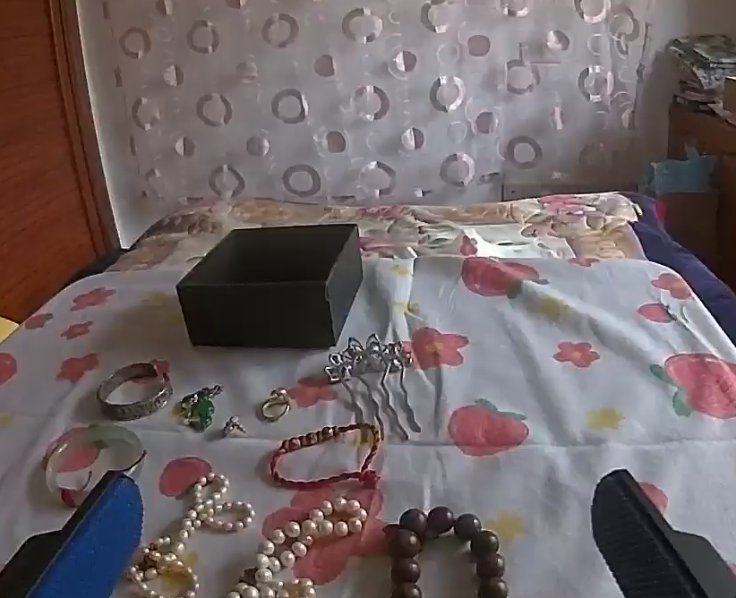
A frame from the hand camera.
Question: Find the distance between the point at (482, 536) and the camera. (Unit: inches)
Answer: 9.4 in.

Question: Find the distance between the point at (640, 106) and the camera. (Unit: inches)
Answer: 78.8 in.

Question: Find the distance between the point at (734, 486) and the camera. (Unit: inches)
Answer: 9.7 in.

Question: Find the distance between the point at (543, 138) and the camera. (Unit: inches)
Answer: 83.0 in.

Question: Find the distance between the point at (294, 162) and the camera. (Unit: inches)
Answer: 88.5 in.

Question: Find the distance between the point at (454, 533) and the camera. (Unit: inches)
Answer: 10.0 in.

